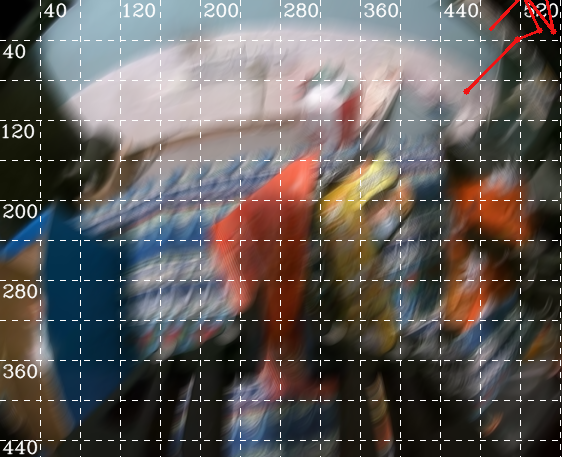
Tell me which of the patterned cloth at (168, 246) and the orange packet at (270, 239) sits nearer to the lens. the orange packet
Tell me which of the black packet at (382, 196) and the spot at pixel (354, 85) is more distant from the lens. the spot at pixel (354, 85)
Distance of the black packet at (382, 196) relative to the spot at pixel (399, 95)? about 61.1 cm
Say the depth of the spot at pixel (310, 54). about 49.1 cm
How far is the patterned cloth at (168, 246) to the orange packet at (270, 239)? about 13.4 cm
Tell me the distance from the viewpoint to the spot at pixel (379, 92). about 54.8 cm
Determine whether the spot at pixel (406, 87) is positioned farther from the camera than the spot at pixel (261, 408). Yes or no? yes
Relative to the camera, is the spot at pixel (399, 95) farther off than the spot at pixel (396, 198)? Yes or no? yes
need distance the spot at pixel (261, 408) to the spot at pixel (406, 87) about 81.2 cm
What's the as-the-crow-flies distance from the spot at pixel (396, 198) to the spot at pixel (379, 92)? about 61.5 cm
